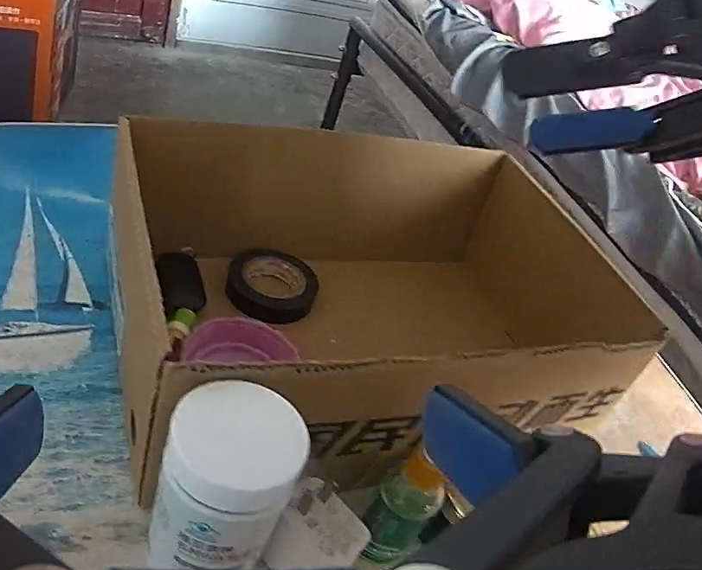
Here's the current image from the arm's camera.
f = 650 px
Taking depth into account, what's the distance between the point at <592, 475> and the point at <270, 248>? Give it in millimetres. ~414 mm
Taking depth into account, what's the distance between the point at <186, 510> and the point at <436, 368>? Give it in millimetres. ~128 mm
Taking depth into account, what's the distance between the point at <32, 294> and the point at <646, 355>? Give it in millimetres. ~397 mm
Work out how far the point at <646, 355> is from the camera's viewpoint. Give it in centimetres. ~37.4 cm
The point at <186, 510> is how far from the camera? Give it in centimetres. ~22.5 cm
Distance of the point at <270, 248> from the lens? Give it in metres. ~0.488 m
